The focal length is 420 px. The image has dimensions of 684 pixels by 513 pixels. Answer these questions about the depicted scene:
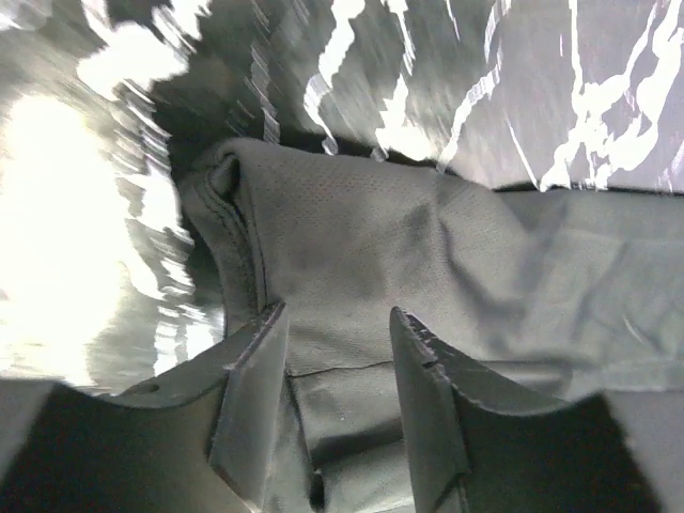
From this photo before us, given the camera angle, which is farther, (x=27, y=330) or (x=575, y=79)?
(x=575, y=79)

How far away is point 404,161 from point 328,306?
58mm

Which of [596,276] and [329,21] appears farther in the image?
[596,276]

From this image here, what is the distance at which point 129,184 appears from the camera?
0.387 feet

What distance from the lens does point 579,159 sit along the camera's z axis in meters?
0.176

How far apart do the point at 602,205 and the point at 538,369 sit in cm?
9.4

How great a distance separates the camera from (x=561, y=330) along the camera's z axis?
0.222m

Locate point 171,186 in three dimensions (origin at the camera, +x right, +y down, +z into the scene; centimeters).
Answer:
(-5.1, -2.2, 12.2)

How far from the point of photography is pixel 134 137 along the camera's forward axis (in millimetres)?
113

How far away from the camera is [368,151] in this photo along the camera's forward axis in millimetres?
139

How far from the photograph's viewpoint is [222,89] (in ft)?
0.373

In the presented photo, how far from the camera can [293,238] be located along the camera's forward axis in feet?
0.445

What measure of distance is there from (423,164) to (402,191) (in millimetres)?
16

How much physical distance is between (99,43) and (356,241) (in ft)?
0.298

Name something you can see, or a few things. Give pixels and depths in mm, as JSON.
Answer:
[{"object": "black cloth", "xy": [428, 246], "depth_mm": 157}]

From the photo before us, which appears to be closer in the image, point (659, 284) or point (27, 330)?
point (27, 330)

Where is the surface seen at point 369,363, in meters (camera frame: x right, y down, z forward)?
(0.011, 0.043, 0.175)

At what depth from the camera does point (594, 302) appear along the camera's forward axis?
222 millimetres
